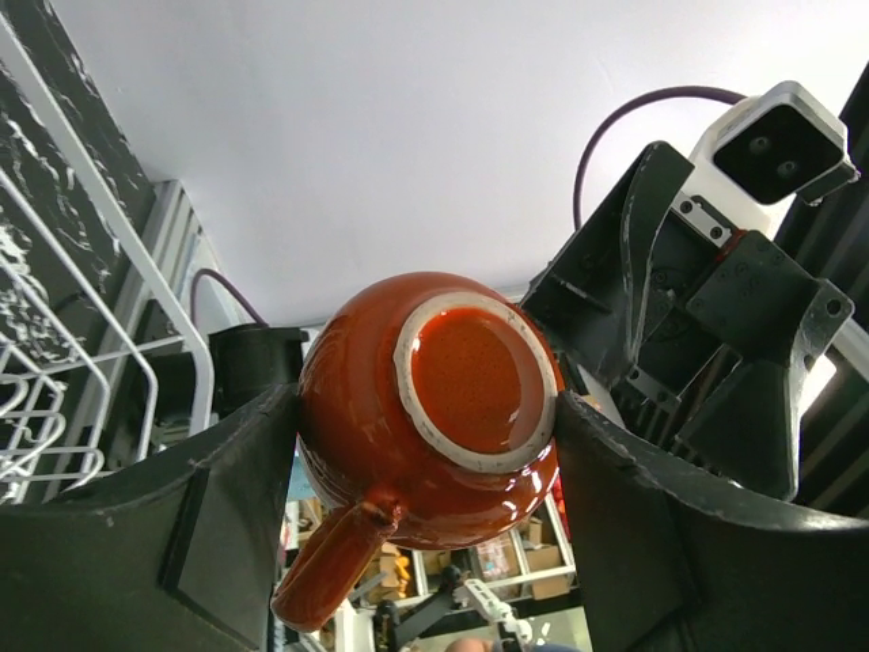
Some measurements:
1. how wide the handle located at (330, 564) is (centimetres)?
1.4
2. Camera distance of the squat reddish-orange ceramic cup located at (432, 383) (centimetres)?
13.7
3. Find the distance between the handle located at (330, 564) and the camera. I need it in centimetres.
11.7
